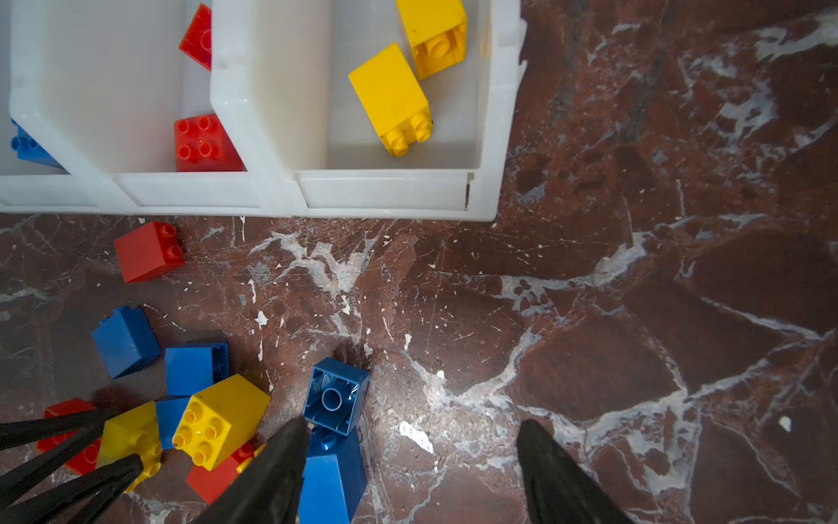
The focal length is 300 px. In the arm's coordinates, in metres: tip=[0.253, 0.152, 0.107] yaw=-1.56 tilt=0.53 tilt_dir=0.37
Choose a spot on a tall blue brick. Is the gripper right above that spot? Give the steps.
Tall blue brick: at (333, 480)
Where the gripper would land: (437, 349)
Offset right in the picture ≈ -0.058 m
Offset up in the picture ≈ -0.065 m
Picture right, in the arm's axes = (cos(yaw), sin(yaw)) = (cos(-1.56), sin(-1.56)) = (0.011, -1.000)
Picture up, in the arm's axes = (-sin(yaw), cos(yaw)) = (1.000, 0.011)
Move = offset right * picture right + offset up * picture up = -0.058 * (0.011, -1.000) + (-0.065) * (1.000, 0.011) = (-0.066, 0.057) m
Target = tip + move = (0.253, 0.152) + (-0.066, 0.057) = (0.187, 0.209) m
Length of the move = sqrt((-0.066)^2 + 0.057^2) = 0.087 m
Lined up (within 0.02 m)? 0.087 >= 0.02, so no
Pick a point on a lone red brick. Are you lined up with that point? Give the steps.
Lone red brick: at (148, 252)
Where the gripper would land: (437, 349)
Offset right in the picture ≈ -0.208 m
Offset up in the picture ≈ 0.063 m
Picture right, in the arm's axes = (cos(yaw), sin(yaw)) = (cos(-1.56), sin(-1.56)) = (0.011, -1.000)
Picture up, in the arm's axes = (-sin(yaw), cos(yaw)) = (1.000, 0.011)
Move = offset right * picture right + offset up * picture up = -0.208 * (0.011, -1.000) + 0.063 * (1.000, 0.011) = (0.061, 0.209) m
Target = tip + move = (0.253, 0.152) + (0.061, 0.209) = (0.314, 0.361) m
Length of the move = sqrt(0.061^2 + 0.209^2) = 0.218 m
Lined up (within 0.02 m)? 0.218 >= 0.02, so no
